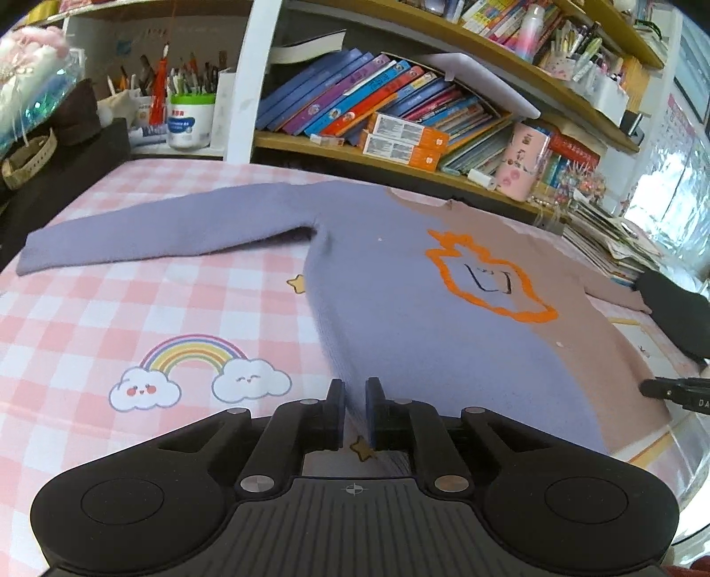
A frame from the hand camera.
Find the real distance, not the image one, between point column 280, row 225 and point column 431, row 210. approx. 268 mm
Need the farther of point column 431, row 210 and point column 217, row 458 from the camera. point column 431, row 210
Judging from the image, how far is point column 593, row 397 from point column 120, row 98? approx. 819 mm
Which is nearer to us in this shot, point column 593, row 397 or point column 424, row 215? point column 593, row 397
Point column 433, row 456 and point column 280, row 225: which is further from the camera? point column 280, row 225
